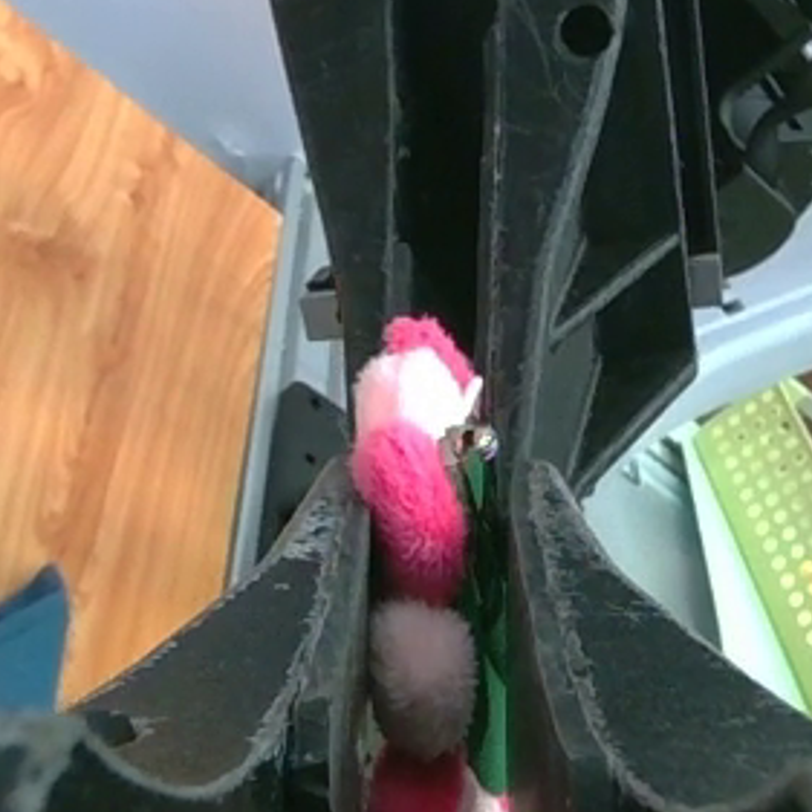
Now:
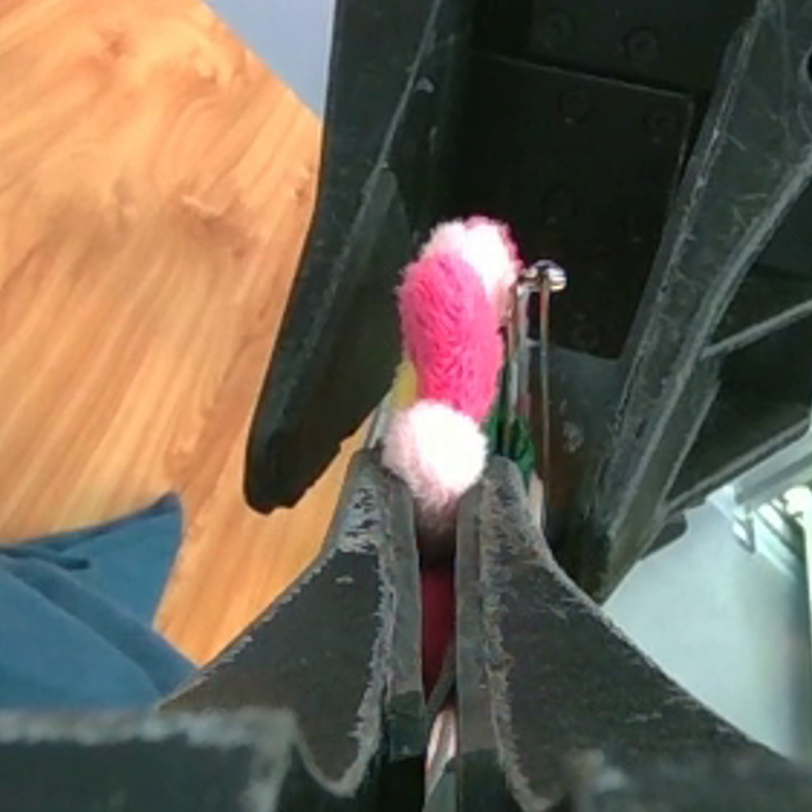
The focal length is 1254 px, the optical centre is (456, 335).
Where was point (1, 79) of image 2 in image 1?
out of view
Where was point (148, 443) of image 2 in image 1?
[15, 512]
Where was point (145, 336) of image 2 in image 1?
out of view
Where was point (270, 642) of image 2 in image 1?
on the gripper
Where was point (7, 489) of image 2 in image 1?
out of view
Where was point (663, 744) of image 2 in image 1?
on the gripper
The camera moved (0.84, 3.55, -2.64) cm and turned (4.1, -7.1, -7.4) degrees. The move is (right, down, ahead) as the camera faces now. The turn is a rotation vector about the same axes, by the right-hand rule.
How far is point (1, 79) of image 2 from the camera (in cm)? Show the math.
Match in image 1: out of view, so can't triangulate
Depth by eye ≈ 52.2 cm
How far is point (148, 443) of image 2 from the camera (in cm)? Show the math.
Match in image 1: (15, 512)
Lens distortion: small
Corrected for the turn = (15, 512) rotated by (-4.1, 7.1, 7.4) degrees = (155, 549)
Shift in y = 549 - 443 = 106 px
Pixels from centre = 549 - 335 = 214 px
Depth = (focal length · move down - pixels from centre · move ahead) / shift = (1254 · 3.55 - 214 · (-2.64)) / 106 = (4451.7 - (-564.96)) / 106 = 5016.66 / 106 = 47.3 cm
